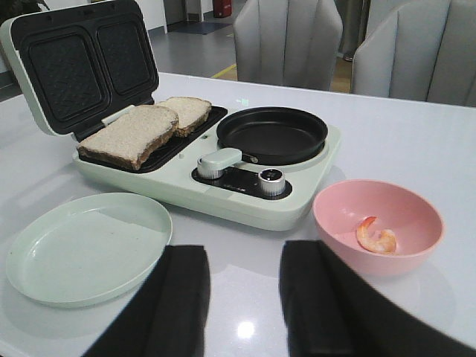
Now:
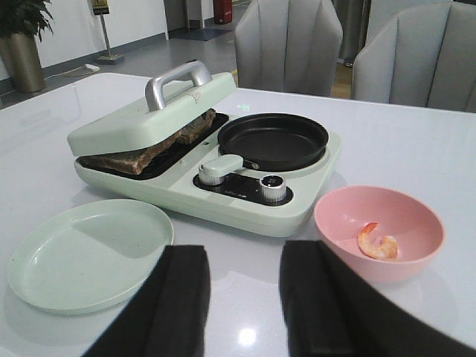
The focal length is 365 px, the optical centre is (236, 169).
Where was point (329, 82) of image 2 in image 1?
[328, 76]
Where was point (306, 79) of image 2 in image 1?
[305, 74]
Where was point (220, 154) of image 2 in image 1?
[219, 148]
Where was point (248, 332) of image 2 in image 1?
[247, 325]
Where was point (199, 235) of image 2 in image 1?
[198, 229]
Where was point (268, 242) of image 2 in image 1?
[268, 236]
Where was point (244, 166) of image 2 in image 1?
[243, 160]
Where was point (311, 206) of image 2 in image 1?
[310, 200]
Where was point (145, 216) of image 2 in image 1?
[144, 210]
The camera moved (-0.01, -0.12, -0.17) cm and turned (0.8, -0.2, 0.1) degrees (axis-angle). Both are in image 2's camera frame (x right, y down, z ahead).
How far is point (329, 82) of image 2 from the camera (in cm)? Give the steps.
Match in image 1: (328, 76)
Lens distortion: small
Corrected for the turn = (328, 76) rotated by (-0.8, 0.2, -0.1) degrees = (329, 81)
Shift in y = 81 − 82 = -1 px, too small to triangulate
Estimated depth ≈ 167.3 cm
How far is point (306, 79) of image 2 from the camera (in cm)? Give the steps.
Match in image 1: (305, 74)
Lens distortion: small
Corrected for the turn = (305, 74) rotated by (-0.8, 0.2, -0.1) degrees = (306, 79)
Shift in x = 306 − 306 = 0 px, too small to triangulate
Estimated depth ≈ 176.3 cm
